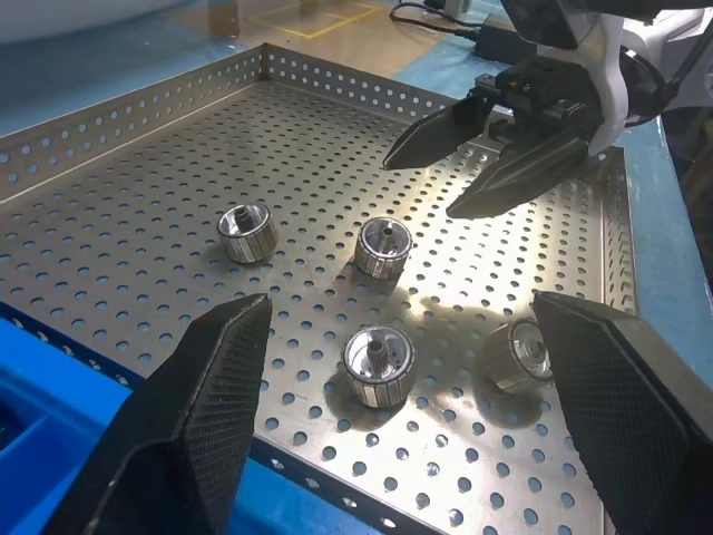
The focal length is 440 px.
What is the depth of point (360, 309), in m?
0.261
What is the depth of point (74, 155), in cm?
32.4
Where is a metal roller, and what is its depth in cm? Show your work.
Pixel: (246, 227)
Edges: (238, 205), (257, 260)
Size in the image = √((257 − 238)² + (260 − 205)²) = 58 px
True size ≈ 3.6 cm
Depth = focal length × true size / size in the image = 440 × 3.6 / 58 = 27.3 cm
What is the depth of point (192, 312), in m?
0.243
